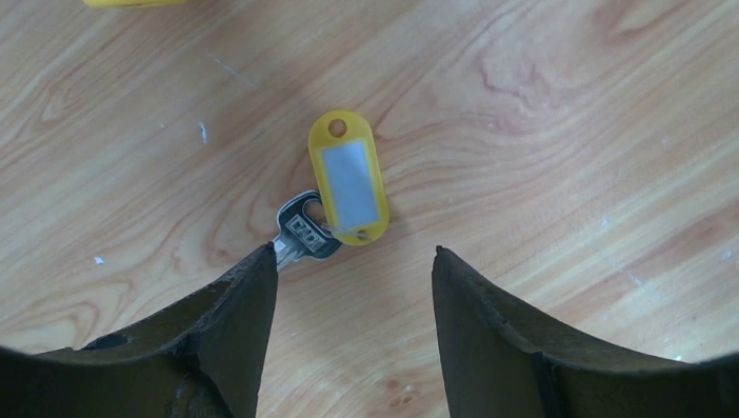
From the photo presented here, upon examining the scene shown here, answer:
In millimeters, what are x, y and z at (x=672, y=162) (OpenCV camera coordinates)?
(110, -17, 167)

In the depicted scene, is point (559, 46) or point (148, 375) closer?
point (148, 375)

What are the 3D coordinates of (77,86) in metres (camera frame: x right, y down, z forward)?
(-0.093, -0.039, 0.140)

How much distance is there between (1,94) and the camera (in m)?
0.14

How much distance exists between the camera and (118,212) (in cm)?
15.8

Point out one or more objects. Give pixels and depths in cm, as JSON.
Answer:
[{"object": "yellow tag", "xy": [348, 180], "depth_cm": 15.5}, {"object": "silver key", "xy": [304, 235], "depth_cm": 16.4}]

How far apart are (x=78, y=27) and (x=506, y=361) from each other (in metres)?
0.15

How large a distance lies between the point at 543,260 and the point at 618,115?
5.9cm

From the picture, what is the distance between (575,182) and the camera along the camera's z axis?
167mm

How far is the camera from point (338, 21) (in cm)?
13.9

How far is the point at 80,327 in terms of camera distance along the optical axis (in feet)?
0.57

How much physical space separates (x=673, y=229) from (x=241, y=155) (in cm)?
16.5

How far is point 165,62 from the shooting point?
0.459ft

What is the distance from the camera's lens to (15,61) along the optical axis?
0.14 meters

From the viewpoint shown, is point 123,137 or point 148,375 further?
point 123,137

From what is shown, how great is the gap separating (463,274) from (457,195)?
0.167ft

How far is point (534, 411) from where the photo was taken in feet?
0.22
